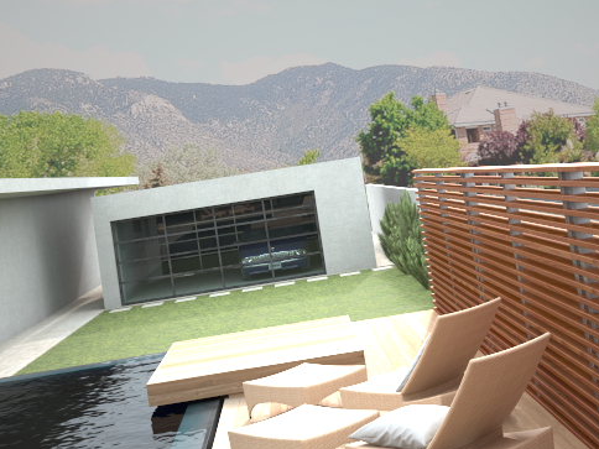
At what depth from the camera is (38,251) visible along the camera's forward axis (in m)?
27.9

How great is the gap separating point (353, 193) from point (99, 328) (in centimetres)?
741

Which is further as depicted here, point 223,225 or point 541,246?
point 223,225

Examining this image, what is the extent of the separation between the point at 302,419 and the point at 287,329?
15.2 ft

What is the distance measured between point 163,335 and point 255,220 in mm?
7578

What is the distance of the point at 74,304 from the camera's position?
30.1 meters

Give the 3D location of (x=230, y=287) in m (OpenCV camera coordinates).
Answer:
(-1.70, 1.53, 27.69)

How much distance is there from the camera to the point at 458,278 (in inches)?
443

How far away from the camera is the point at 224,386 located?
33.6 ft

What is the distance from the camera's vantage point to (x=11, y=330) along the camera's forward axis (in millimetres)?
24408

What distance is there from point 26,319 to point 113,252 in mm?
2785

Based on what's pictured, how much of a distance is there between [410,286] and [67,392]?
11290 millimetres

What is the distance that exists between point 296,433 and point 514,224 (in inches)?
89.7

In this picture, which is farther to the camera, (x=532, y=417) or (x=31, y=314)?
(x=31, y=314)

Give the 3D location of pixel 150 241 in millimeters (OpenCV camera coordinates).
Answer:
(-3715, 403, 27640)

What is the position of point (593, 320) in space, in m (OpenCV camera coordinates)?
(1.66, 0.54, 6.26)

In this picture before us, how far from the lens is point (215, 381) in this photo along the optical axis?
10251mm

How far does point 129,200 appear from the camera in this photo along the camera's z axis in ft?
90.0

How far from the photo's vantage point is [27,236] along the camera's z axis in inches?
1058

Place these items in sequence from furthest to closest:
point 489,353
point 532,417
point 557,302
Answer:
1. point 489,353
2. point 532,417
3. point 557,302

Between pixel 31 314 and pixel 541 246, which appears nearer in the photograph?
pixel 541 246

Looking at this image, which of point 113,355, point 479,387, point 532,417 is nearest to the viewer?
point 479,387

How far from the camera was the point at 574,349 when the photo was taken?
22.4 ft
